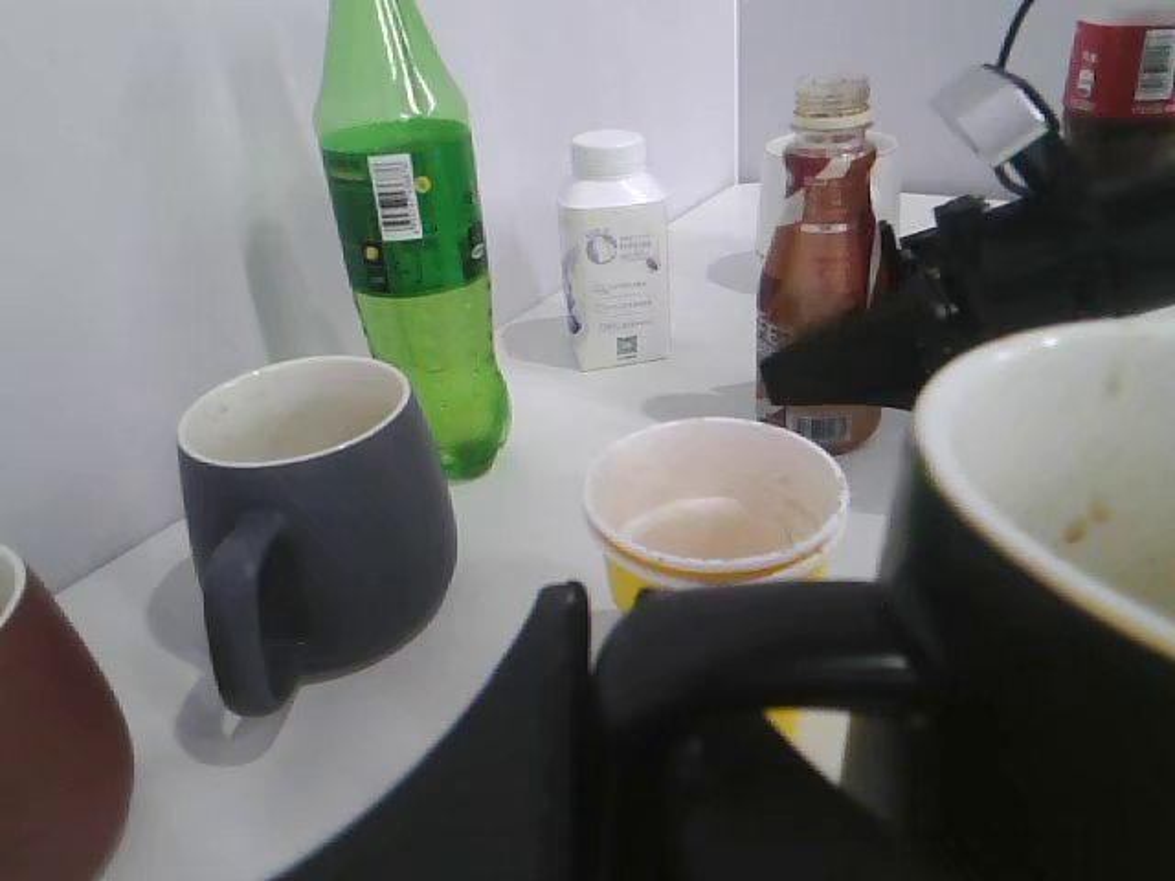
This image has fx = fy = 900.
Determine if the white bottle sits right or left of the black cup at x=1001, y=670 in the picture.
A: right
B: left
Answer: B: left
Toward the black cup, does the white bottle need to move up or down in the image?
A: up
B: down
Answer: B: down
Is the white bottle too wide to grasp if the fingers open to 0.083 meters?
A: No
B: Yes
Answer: A: No
